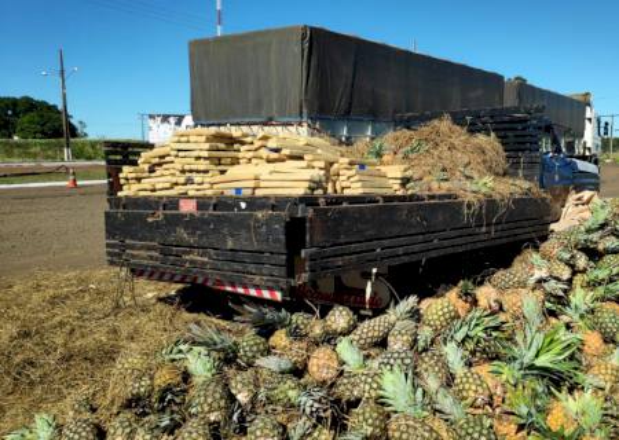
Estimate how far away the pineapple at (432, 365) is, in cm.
395.3
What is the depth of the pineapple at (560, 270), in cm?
574.2
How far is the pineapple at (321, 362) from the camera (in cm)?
399.8
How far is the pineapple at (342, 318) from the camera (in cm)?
439.5
